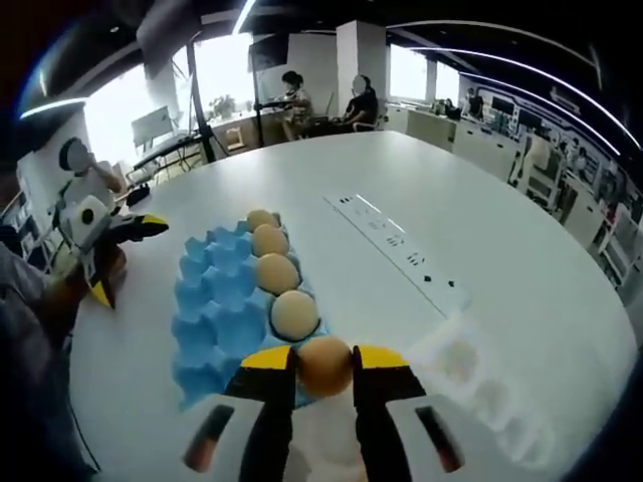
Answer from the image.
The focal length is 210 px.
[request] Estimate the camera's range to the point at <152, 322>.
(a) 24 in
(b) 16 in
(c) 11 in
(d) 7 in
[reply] d
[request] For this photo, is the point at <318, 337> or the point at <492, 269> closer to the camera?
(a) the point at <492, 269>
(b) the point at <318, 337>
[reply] b
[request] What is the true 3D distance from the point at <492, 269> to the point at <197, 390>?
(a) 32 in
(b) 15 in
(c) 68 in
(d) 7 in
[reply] b
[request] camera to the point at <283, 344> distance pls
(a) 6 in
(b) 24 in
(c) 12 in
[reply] a
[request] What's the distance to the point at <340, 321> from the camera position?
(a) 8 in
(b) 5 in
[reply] a
